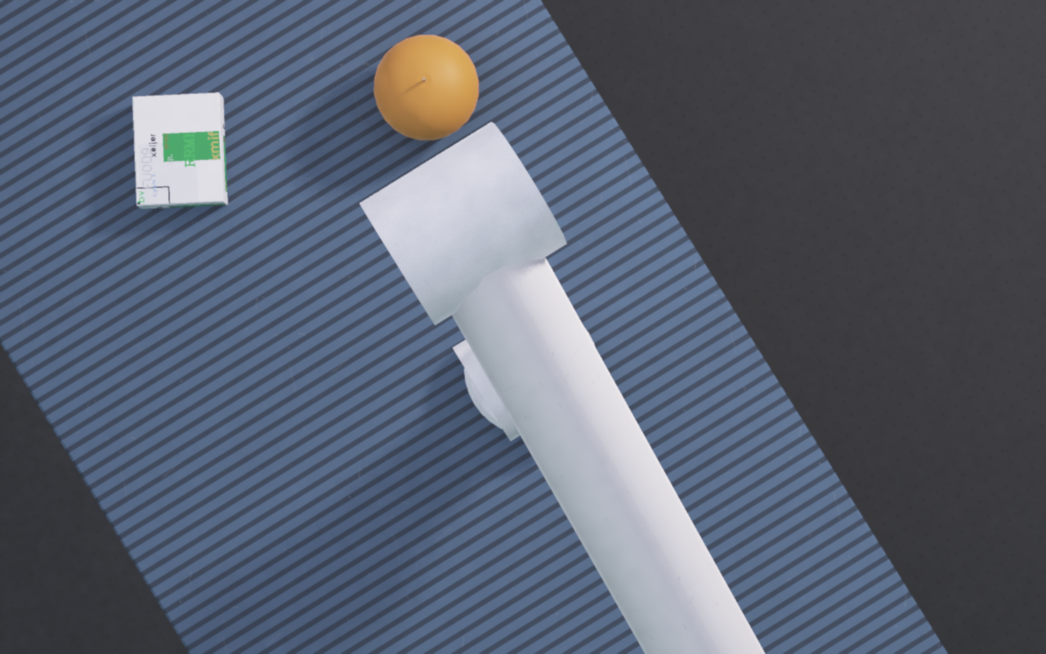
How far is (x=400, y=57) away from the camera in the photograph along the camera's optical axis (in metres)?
1.89

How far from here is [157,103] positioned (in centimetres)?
192.8

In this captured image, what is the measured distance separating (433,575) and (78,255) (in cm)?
38.3

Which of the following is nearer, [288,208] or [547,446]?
[547,446]

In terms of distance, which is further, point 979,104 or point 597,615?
point 979,104

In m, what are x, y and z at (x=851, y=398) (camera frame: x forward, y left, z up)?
(2.601, -0.351, -0.076)

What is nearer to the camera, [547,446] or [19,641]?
[547,446]

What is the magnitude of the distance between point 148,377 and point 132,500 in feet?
0.33

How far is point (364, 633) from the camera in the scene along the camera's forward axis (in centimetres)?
193.6

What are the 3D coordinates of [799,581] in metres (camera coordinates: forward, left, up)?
(1.937, -0.220, -0.203)

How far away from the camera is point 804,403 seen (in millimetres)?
2601

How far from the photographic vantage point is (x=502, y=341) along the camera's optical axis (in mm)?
1360

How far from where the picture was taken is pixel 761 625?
6.351 ft

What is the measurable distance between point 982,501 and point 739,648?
4.022 ft

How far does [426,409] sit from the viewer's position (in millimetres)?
1944

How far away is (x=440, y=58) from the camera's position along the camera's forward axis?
1886 mm

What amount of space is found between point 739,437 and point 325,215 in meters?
0.38

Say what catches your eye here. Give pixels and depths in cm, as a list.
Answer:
- box (180, 150): 192.6 cm
